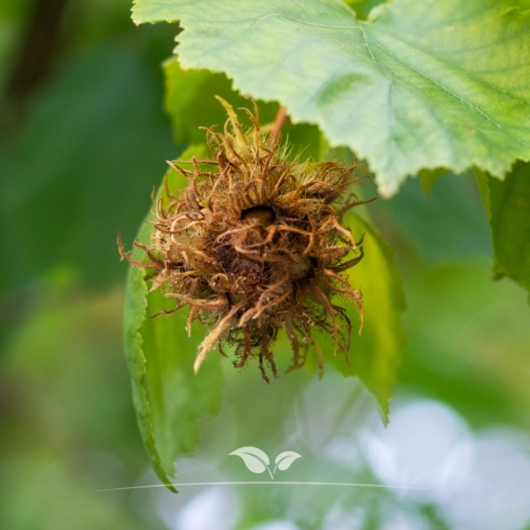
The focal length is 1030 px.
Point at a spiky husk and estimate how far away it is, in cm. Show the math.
Location: (258, 246)
Edges: (219, 99), (289, 369)
Size in the image = √((289 − 219)² + (369 − 99)²) = 279 px
Actual size ≈ 6.2 cm
Distance = focal length × actual size / size in the image = 1030 × 6.2 / 279 = 22.9 cm
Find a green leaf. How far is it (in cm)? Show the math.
Location: (165, 364)
Edges: (168, 174), (174, 489)
Size in the image = √((174 − 168)² + (489 − 174)²) = 315 px
Actual size ≈ 7.8 cm
Distance = focal length × actual size / size in the image = 1030 × 7.8 / 315 = 25.5 cm
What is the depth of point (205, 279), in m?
0.23
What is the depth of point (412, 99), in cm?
20.8
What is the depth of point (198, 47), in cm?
21.2
